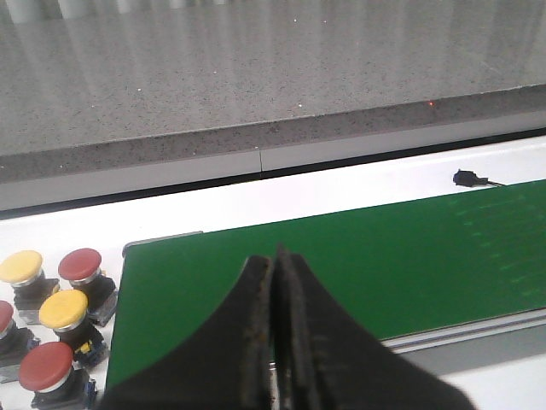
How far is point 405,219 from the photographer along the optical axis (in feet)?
1.385

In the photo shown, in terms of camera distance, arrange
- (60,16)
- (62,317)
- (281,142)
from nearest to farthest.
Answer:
(62,317)
(281,142)
(60,16)

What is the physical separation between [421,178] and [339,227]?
0.738ft

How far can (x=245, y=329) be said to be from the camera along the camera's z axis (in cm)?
7.6

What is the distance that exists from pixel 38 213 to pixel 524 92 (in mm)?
691

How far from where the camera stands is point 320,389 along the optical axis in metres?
0.064

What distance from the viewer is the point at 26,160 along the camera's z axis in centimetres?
52.3

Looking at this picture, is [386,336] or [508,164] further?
[508,164]

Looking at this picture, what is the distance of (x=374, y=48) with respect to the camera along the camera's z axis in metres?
0.731

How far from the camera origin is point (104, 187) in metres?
0.578

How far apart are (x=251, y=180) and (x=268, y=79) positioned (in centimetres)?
16.4

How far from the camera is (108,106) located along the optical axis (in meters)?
0.606

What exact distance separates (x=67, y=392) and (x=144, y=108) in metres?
0.383

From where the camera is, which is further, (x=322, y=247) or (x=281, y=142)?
(x=281, y=142)

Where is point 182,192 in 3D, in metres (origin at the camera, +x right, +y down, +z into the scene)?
(-0.129, 0.009, 0.596)

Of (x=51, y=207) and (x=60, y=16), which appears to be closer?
(x=51, y=207)

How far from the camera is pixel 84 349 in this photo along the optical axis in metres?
0.368

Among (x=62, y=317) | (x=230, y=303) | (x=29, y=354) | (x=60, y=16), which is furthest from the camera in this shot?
(x=60, y=16)

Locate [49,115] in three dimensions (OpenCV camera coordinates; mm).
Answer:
(-314, -98, 592)

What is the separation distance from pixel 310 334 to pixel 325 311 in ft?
0.035

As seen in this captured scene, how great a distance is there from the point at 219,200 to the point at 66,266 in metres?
0.224

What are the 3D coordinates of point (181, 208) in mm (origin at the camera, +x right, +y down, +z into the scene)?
(-125, 31, 565)

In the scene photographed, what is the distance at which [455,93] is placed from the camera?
57.9cm
